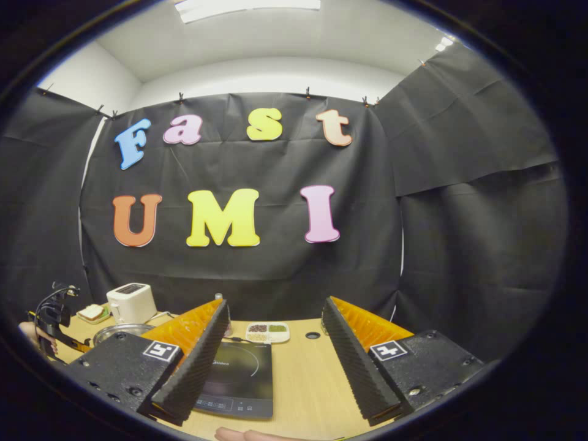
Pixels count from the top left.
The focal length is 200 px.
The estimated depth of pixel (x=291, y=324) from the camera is 70.3 cm.
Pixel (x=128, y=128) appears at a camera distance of 81.0 cm.
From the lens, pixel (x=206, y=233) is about 87.8 cm away.
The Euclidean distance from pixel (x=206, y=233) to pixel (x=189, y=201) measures 20.5 cm.
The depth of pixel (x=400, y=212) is 94.6 cm.
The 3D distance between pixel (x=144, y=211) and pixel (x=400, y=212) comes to 135.1 cm.
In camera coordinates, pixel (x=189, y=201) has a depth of 87.1 cm.
